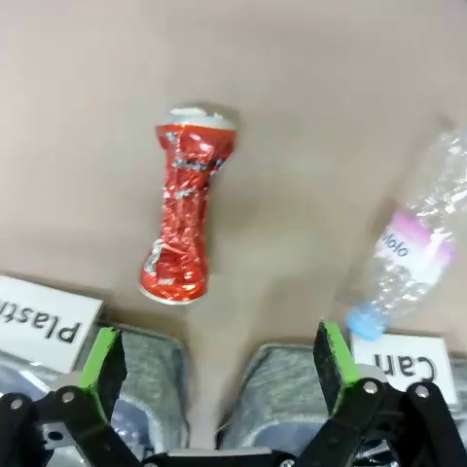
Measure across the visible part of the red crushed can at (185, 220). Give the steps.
True size ≈ 13.0 cm
Endpoints: (177, 304), (198, 108)
Size in the image = sqrt((198 - 177)^2 + (304 - 108)^2) = 197 px
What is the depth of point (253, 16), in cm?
20.6
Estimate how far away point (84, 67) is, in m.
0.228
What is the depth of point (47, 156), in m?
0.258
